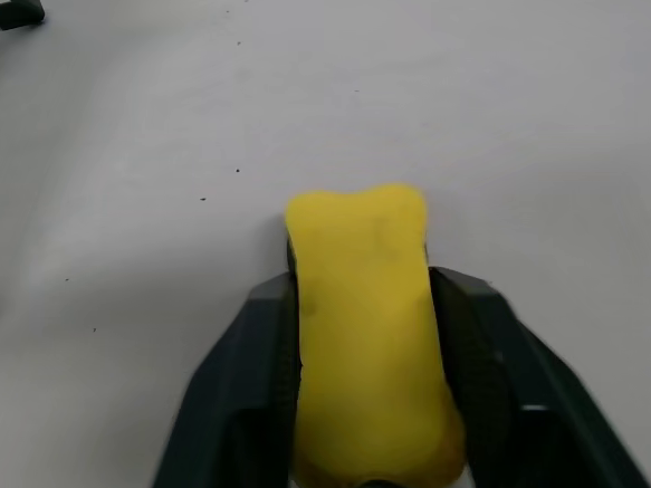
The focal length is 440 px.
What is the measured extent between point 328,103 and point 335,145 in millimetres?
20

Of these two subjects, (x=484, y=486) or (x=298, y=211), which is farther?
(x=298, y=211)

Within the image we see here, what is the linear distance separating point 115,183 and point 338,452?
0.335 feet

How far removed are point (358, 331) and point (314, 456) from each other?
0.95 inches

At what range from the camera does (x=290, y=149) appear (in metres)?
0.136

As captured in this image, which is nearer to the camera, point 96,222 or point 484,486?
point 484,486

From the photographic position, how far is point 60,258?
11.7cm

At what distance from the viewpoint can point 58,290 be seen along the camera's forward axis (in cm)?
11.2

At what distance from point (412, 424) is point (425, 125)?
0.094 meters

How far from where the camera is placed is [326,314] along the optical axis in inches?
3.51

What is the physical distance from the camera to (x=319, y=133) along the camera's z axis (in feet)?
0.458

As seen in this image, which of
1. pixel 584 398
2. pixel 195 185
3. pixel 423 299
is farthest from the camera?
pixel 195 185

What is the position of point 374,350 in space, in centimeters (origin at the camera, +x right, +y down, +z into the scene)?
(0.9, 2.0, 8.5)

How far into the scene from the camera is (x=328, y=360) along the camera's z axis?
0.084 meters

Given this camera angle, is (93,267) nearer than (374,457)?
No

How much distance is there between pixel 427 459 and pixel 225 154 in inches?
3.98

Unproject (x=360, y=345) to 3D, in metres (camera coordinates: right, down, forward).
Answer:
(0.007, 0.020, 0.085)

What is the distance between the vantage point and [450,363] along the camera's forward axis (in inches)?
3.23

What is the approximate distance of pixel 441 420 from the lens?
7.9cm

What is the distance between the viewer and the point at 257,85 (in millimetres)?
153

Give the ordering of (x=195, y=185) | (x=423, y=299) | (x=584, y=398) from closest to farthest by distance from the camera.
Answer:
(x=584, y=398)
(x=423, y=299)
(x=195, y=185)

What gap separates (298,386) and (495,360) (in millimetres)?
35

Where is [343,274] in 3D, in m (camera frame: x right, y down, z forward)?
(0.004, 0.006, 0.094)
